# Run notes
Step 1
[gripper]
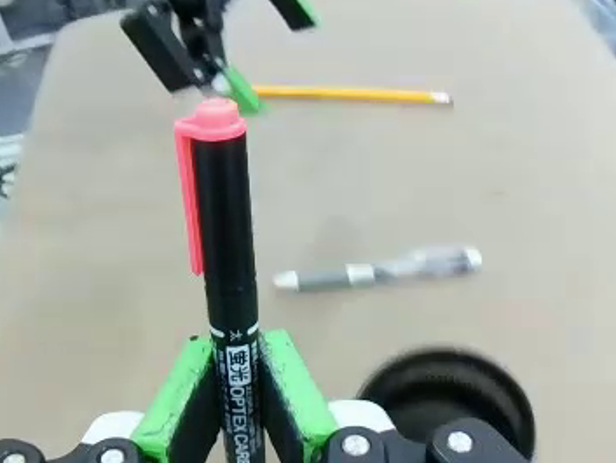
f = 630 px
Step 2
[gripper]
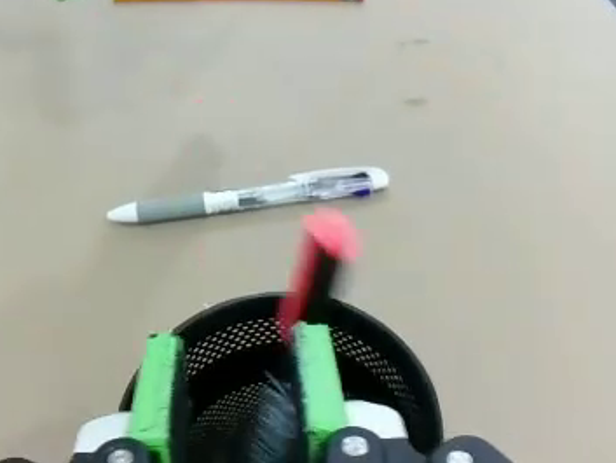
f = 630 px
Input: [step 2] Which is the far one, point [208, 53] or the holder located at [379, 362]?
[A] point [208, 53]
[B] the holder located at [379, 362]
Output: A
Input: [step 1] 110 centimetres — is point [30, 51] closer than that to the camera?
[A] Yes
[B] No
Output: B
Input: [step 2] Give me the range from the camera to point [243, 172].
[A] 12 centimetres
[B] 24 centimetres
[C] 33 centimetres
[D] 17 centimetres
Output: C
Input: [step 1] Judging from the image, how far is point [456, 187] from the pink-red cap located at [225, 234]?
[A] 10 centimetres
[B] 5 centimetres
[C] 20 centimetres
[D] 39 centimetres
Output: D
